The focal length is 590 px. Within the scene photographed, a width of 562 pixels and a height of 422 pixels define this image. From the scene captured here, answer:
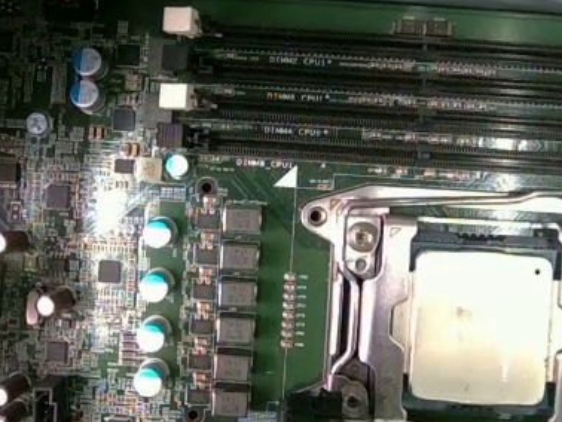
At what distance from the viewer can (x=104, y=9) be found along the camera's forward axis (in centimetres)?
16.8

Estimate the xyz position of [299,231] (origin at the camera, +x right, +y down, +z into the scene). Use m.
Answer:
(0.005, 0.006, 0.172)

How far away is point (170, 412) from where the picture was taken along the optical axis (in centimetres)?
17.3

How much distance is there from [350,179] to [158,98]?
0.197 feet

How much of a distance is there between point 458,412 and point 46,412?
0.116 metres

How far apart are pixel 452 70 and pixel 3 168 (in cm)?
13.3

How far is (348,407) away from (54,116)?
0.118m

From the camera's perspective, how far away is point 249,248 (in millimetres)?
164

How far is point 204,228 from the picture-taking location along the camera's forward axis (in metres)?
0.170

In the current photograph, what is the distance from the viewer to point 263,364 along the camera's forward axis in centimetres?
17.3

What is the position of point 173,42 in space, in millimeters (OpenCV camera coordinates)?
(-30, -48, 163)

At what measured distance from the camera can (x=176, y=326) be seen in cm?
17.2

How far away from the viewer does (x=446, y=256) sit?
0.166m

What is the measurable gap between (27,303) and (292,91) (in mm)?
97

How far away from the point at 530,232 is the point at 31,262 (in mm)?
143

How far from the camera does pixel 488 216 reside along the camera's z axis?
0.172m

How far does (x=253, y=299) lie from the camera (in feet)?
0.542

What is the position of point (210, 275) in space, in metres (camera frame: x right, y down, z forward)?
(-0.021, 0.019, 0.171)
